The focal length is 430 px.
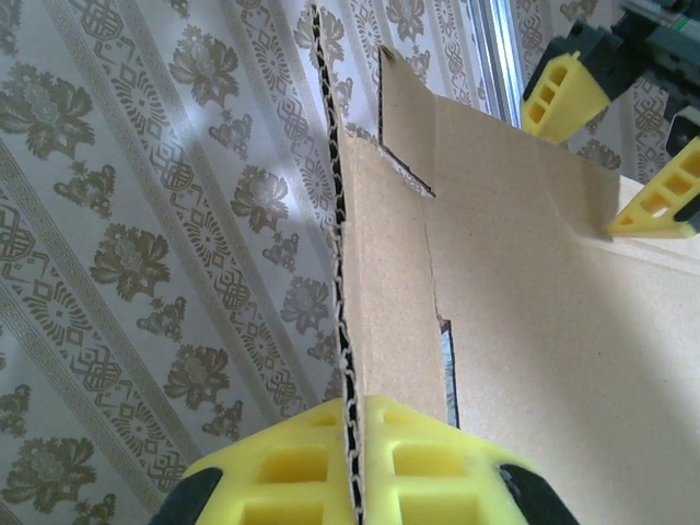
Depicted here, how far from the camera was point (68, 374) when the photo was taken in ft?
1.204

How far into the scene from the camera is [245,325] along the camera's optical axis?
46.2cm

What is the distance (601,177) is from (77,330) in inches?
16.38

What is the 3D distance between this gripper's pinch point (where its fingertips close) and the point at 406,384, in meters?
0.045

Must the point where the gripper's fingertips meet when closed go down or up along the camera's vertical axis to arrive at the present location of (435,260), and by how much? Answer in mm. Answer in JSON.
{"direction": "up", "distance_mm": 35}

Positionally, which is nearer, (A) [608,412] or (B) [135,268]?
(A) [608,412]

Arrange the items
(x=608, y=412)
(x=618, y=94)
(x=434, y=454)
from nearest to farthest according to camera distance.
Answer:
1. (x=434, y=454)
2. (x=608, y=412)
3. (x=618, y=94)

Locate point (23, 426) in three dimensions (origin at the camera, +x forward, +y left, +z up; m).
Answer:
(0.352, 0.276, -0.136)

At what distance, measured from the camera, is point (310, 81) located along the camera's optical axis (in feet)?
1.549

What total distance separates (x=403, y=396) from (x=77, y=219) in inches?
13.57

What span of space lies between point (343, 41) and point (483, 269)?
0.408 metres

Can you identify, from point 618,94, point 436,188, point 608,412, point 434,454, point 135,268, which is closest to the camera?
point 434,454

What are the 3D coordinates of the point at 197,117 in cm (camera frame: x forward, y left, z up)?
(40.5, 14.9, 13.9)

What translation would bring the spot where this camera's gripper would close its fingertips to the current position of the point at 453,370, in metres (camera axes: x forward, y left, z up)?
(0.066, -0.036, -0.006)

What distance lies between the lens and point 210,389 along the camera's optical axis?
44.7cm

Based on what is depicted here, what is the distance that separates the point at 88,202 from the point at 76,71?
10.6cm

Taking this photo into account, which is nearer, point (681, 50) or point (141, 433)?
point (681, 50)

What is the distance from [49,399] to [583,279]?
42.1 centimetres

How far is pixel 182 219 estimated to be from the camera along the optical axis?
40.9 cm

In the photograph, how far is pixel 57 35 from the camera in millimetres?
334

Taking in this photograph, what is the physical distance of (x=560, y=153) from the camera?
22.8 cm

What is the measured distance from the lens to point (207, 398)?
17.53 inches

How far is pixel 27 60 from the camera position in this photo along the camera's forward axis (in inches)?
12.81

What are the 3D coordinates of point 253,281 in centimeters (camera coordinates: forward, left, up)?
(46.2, 10.9, -2.0)

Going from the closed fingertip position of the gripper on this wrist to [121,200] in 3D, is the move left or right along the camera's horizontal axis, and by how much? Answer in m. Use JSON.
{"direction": "left", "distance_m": 0.208}

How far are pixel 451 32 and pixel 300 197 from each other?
0.333 metres

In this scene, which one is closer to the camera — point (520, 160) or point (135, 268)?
point (520, 160)
